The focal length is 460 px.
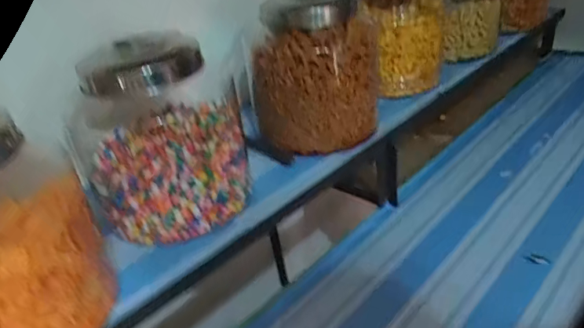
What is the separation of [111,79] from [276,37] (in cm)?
34.3

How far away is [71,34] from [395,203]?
87.7cm

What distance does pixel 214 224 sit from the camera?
2.467ft

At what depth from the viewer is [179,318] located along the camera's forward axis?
1.187 meters

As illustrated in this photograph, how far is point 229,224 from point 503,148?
708 millimetres

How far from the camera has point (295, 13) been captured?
2.748ft

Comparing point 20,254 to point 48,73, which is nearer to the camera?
point 20,254

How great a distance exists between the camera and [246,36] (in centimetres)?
91.8

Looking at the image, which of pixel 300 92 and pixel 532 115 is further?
pixel 532 115

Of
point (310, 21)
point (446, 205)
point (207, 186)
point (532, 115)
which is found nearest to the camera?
point (207, 186)

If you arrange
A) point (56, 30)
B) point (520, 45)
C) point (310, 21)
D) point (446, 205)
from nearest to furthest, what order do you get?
point (310, 21) → point (446, 205) → point (56, 30) → point (520, 45)

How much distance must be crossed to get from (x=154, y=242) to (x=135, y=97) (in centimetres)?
22.7

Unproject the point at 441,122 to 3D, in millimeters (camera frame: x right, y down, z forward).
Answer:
(411, -113, 1272)

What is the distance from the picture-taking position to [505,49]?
1365 millimetres

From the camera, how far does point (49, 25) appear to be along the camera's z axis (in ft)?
3.720

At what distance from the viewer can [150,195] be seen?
0.694 metres

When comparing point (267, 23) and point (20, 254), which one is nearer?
point (20, 254)

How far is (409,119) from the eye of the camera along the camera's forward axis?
3.929ft

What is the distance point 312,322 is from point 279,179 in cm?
28.6

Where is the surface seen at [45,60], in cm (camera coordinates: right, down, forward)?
(-62.9, -26.4, 118.2)

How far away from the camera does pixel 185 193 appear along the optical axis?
69.5cm

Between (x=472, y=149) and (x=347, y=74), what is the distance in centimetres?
42.1

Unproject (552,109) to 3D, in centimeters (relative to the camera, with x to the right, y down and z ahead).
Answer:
(70.2, -14.7, 124.7)
